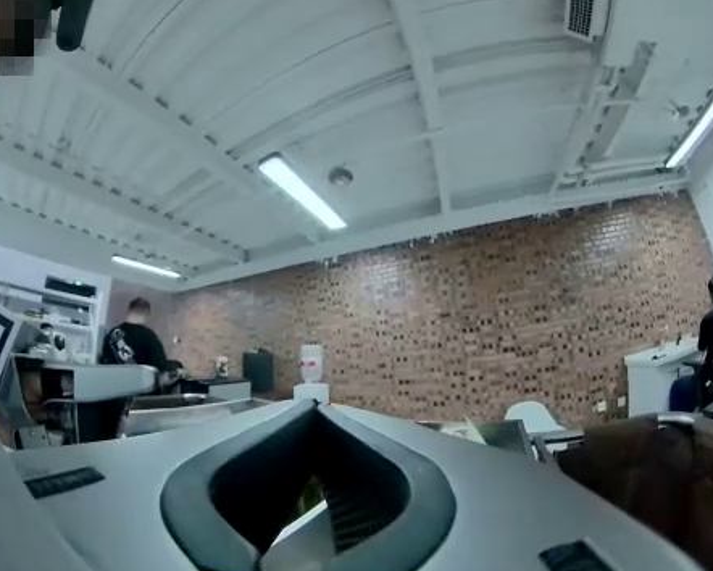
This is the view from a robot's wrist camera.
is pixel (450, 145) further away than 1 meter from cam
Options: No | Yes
Yes

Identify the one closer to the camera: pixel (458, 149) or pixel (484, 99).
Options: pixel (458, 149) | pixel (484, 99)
pixel (484, 99)

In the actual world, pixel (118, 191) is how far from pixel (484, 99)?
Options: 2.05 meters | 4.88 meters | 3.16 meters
4.88 meters

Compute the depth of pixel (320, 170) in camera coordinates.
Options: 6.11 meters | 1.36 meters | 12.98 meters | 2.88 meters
2.88 meters

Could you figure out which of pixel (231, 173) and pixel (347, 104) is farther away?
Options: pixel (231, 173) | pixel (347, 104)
pixel (231, 173)

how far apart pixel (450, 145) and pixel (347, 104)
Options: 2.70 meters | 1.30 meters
1.30 meters

